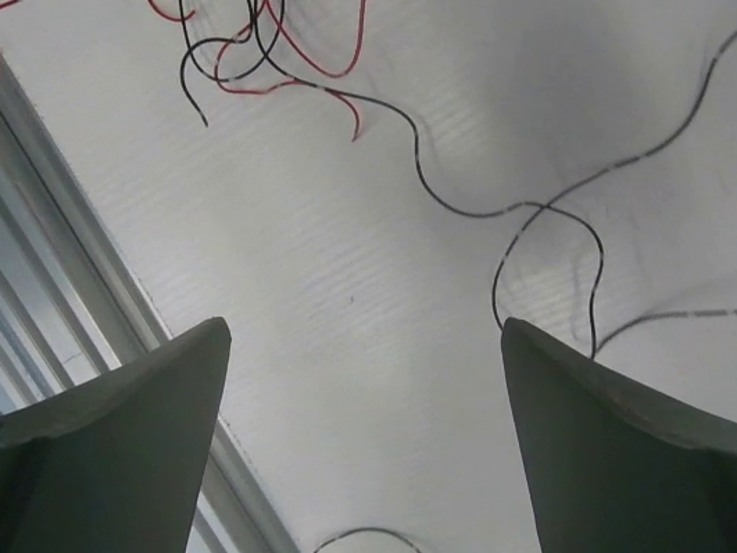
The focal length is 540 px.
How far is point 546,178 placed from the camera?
234 mm

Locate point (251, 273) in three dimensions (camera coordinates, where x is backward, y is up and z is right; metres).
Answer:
(-0.276, 0.002, -0.060)

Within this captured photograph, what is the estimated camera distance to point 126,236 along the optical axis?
287 millimetres

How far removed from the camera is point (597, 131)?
22.5cm

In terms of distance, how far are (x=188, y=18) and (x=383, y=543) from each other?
28.9 centimetres

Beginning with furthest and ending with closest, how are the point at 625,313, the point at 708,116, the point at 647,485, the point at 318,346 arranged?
1. the point at 318,346
2. the point at 625,313
3. the point at 708,116
4. the point at 647,485

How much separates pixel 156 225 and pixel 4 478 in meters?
0.24

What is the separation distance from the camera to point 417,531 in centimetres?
29.3

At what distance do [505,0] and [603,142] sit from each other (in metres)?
0.07

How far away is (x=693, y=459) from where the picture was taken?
6.5 cm

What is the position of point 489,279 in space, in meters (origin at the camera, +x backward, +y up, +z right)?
(-0.250, -0.002, 0.056)

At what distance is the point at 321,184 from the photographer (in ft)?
0.84

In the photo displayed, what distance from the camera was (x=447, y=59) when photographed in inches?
9.08

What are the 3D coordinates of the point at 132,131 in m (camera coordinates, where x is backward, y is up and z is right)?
(-0.271, 0.073, -0.119)

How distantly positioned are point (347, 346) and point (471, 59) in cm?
14.6

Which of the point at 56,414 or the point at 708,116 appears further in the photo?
the point at 708,116

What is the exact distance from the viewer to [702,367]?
0.784ft

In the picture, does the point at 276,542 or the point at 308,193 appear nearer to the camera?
the point at 308,193

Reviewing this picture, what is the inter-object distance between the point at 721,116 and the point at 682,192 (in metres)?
0.03

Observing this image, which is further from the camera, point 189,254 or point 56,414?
point 189,254

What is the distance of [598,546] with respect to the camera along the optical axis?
9.0 centimetres

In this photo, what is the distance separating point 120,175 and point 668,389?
28.7 cm

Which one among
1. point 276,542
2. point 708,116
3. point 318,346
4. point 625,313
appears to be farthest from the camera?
point 276,542
